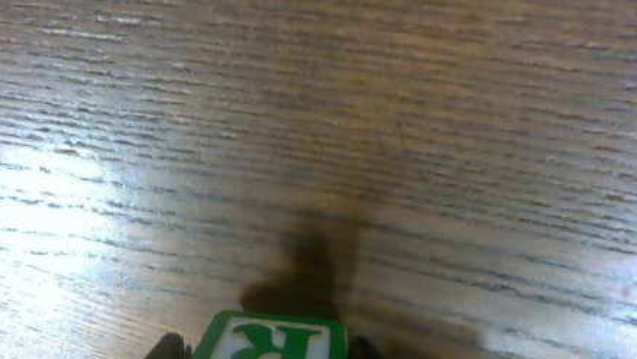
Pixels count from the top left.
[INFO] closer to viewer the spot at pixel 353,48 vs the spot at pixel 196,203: the spot at pixel 353,48
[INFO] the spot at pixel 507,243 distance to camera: 94 mm
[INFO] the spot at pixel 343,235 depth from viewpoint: 100 mm
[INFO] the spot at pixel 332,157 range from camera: 93 mm
